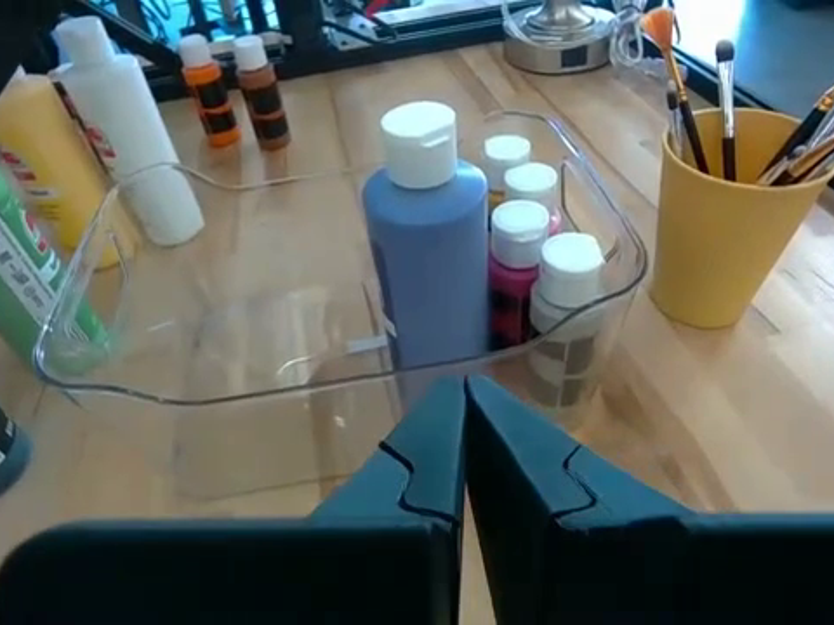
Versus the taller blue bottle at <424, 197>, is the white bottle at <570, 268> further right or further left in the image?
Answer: right
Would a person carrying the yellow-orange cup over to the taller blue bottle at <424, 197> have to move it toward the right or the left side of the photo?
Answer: left
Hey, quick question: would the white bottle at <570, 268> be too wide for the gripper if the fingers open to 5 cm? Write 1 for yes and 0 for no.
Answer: 0
